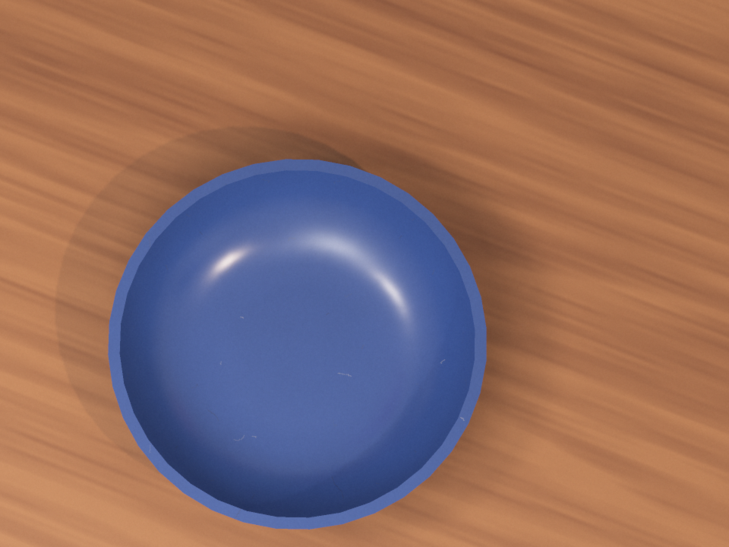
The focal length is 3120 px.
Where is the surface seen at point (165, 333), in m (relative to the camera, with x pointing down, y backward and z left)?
(0.016, -0.815, 0.052)

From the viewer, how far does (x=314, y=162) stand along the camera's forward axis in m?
0.810

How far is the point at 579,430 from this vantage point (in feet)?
2.683

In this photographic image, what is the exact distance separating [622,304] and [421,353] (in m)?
0.056

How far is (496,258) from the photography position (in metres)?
0.829

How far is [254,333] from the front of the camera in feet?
2.689

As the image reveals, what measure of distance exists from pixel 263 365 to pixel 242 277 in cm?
2.4

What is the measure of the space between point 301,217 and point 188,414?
0.196ft

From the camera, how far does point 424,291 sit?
0.816 metres

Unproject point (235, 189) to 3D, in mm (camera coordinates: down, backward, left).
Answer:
(-22, -812, 33)

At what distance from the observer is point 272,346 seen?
819 millimetres

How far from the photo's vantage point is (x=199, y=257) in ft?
2.686

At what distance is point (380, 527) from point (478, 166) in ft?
0.331

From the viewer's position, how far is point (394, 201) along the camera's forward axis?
31.86 inches

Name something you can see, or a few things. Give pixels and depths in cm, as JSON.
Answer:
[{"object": "bowl", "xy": [297, 344], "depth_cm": 81.9}]
